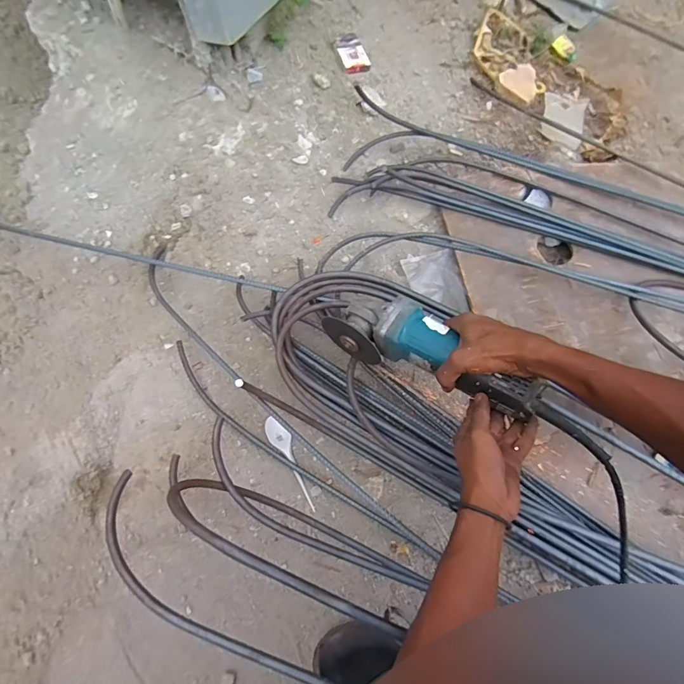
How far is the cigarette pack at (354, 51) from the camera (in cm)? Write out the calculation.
Edge pixels: (343, 36), (361, 72)
Physical size parallel to the image plane ≈ 8.9 cm
Apparent size = √((361 - 343)² + (72 - 36)²) = 40 px
Focal length ≈ 400 px
Depth = focal length × physical size / apparent size = 400 × 8.9 / 40 = 89.0 cm
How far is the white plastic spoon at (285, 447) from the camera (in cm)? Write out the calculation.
Edge pixels: (264, 427), (315, 509)
Physical size parallel to the image plane ≈ 14.7 cm
Apparent size = √((315 - 264)² + (509 - 427)²) = 97 px
Depth = focal length × physical size / apparent size = 400 × 14.7 / 97 = 60.6 cm
